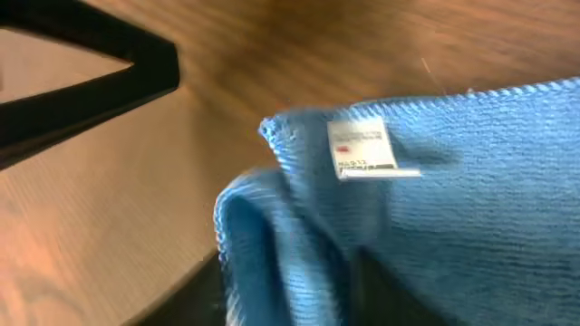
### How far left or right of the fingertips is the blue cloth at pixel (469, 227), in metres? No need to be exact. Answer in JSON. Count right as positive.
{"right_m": 0.08}

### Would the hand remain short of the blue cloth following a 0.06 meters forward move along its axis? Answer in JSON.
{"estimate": false}

